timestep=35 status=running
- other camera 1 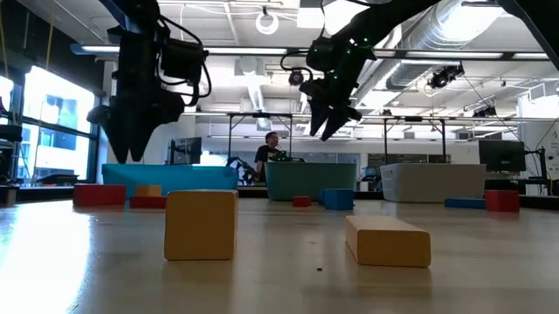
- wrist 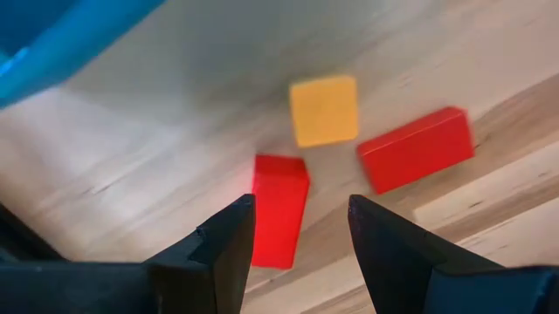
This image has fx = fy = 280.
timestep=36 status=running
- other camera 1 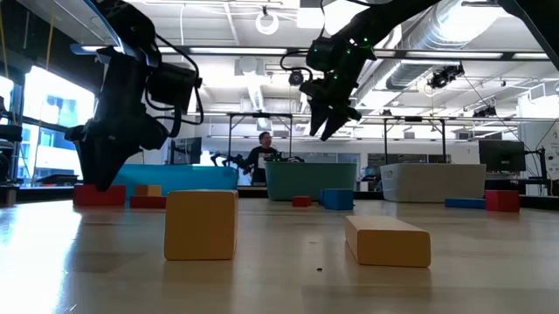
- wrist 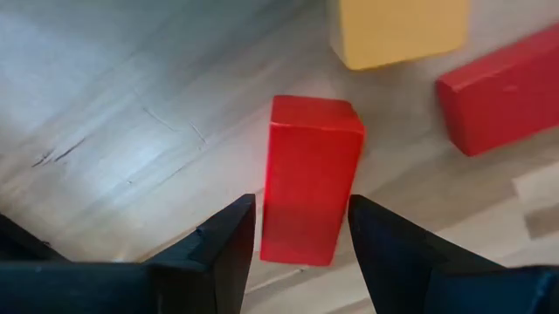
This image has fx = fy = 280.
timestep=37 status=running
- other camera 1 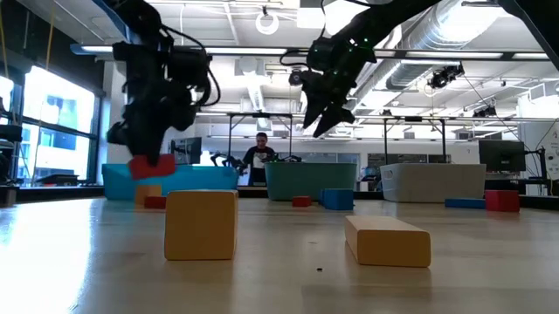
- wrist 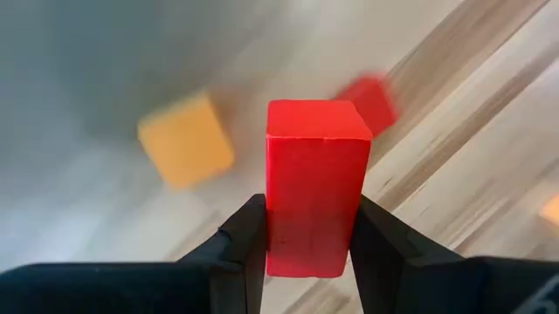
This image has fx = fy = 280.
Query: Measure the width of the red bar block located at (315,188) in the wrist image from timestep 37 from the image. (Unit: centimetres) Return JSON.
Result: {"result_cm": 2.8}
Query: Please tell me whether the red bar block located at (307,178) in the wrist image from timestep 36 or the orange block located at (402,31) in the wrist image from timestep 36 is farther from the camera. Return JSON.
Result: {"result": "red bar block"}
